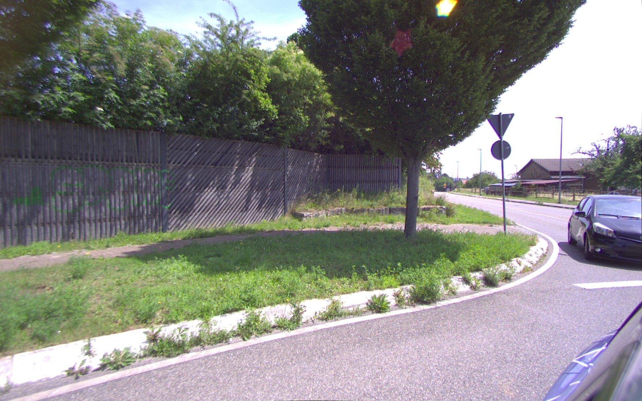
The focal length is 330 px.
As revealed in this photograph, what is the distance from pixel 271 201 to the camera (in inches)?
520

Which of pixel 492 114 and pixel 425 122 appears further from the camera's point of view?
pixel 492 114

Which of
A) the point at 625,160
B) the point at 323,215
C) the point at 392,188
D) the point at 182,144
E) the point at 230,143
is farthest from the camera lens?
the point at 625,160

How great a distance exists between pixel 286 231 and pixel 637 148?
133 feet

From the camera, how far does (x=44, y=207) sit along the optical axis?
26.1 feet

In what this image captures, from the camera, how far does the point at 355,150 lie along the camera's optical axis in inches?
680

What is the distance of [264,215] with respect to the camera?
1294 centimetres

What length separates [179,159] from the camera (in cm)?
1031

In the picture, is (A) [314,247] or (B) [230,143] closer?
(A) [314,247]

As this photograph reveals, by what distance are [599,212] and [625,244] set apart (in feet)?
3.22

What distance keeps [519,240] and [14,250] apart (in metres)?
11.4

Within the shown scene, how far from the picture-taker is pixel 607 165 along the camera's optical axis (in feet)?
118

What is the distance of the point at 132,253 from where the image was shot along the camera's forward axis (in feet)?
23.5

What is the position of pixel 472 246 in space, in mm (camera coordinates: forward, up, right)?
(6609, -947, 3100)

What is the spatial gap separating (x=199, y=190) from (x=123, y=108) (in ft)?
10.5

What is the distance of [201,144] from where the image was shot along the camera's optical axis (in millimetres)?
10856

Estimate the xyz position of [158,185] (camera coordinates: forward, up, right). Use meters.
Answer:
(9.83, 0.32, -4.68)

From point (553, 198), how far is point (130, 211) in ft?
132

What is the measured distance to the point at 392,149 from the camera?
8680 millimetres

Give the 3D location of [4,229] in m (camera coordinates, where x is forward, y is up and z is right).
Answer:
(7.47, -0.71, -7.02)

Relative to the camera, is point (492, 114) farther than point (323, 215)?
No

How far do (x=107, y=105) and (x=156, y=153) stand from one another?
5.58ft

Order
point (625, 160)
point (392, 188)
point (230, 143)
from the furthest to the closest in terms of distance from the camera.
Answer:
point (625, 160) → point (392, 188) → point (230, 143)
